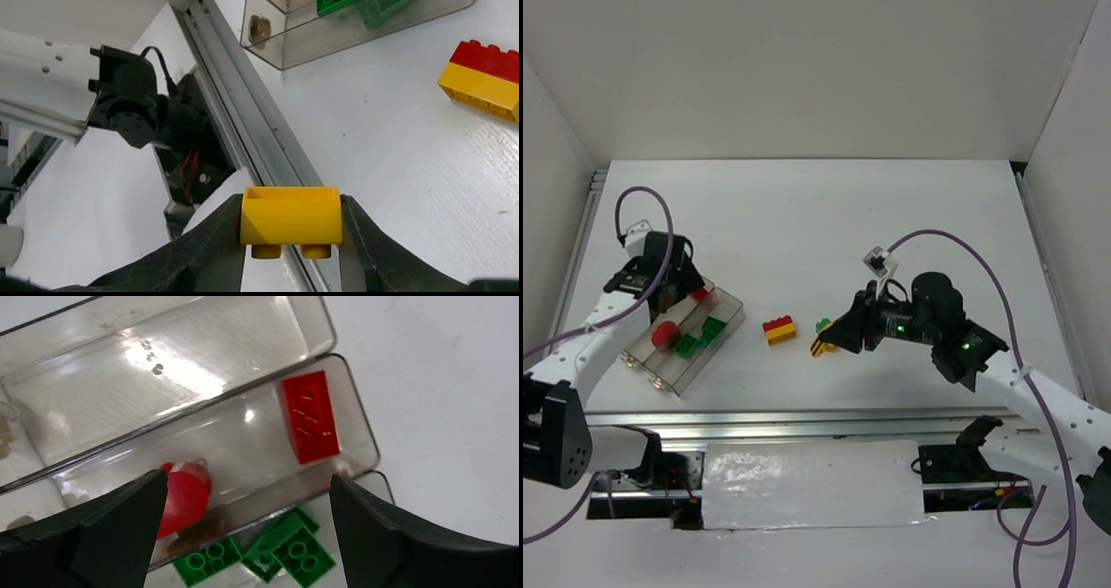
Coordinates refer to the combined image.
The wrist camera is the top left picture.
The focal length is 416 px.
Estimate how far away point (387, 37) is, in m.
0.404
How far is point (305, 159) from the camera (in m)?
0.425
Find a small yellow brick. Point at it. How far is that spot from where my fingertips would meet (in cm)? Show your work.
Where the fingertips would meet: at (292, 205), depth: about 14.9 cm
Small yellow brick: at (290, 219), depth: about 12.7 cm
Forward = object depth - fingertip depth = 12.7 - 14.9 = -2.2 cm
Right of the fingertips: about 0.0 cm
Down from the fingertips: about 0.2 cm
Total distance = sqrt(forward^2 + right^2 + down^2) = sqrt((-2.2)^2 + 0.0^2 + 0.2^2) = 2.2 cm
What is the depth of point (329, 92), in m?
0.430
